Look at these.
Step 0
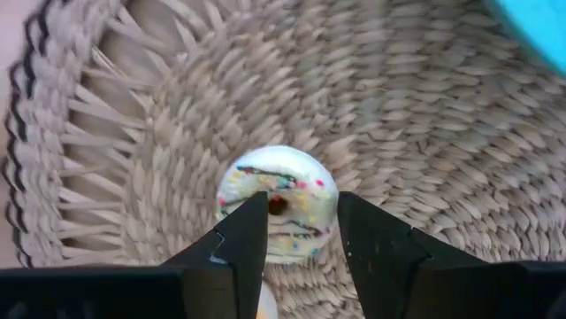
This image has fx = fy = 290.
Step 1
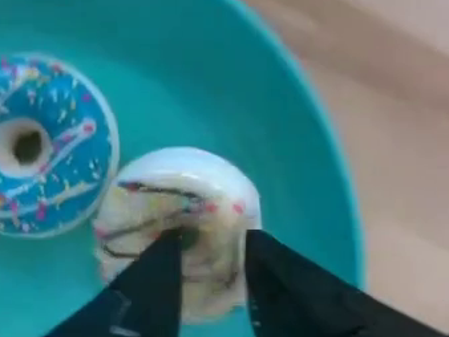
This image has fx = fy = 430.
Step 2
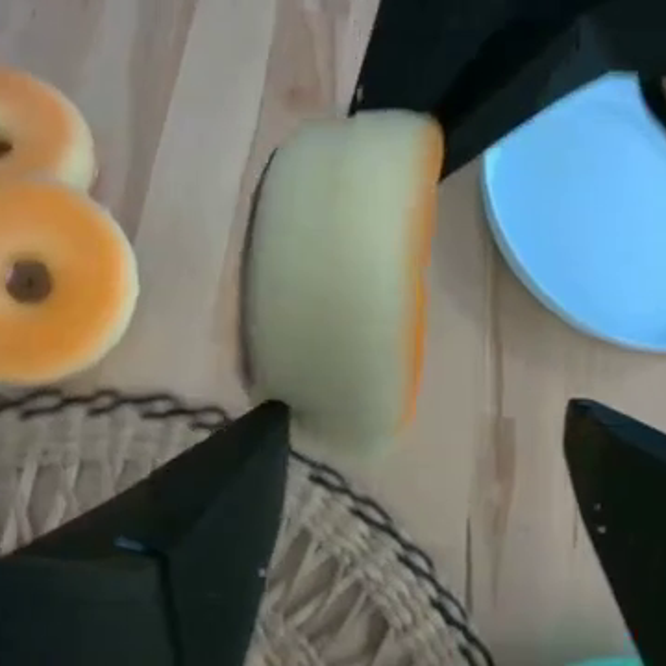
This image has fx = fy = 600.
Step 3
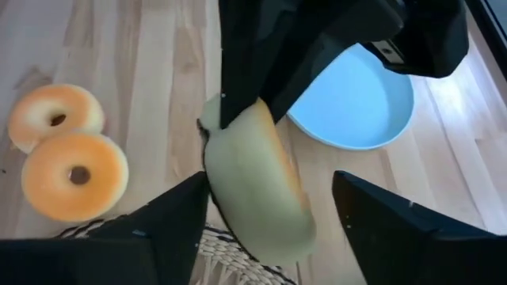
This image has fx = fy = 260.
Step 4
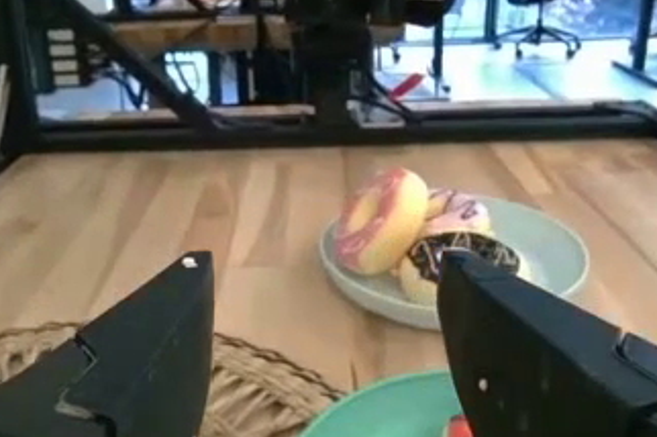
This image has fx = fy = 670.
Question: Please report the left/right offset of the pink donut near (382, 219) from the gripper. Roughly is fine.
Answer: 6 centimetres to the right

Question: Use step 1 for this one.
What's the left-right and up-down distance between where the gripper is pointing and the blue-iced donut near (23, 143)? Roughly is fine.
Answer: 5 centimetres to the left, 2 centimetres up

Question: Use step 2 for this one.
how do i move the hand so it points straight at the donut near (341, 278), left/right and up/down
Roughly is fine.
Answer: 2 centimetres to the left, 3 centimetres up

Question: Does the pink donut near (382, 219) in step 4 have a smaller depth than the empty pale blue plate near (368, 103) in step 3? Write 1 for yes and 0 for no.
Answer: 0

